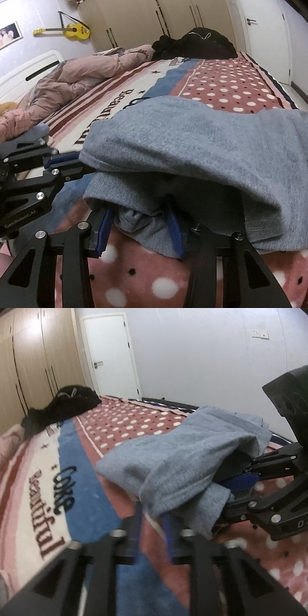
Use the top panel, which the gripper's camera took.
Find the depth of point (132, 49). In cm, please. It's about 90.2 cm away.
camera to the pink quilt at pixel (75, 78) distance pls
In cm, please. Approximately 73.1 cm.
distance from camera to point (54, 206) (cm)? It's about 15.9 cm away.
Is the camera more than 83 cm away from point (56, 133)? No
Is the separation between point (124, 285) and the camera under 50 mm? No
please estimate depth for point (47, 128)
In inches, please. Depth: 12.4 in.
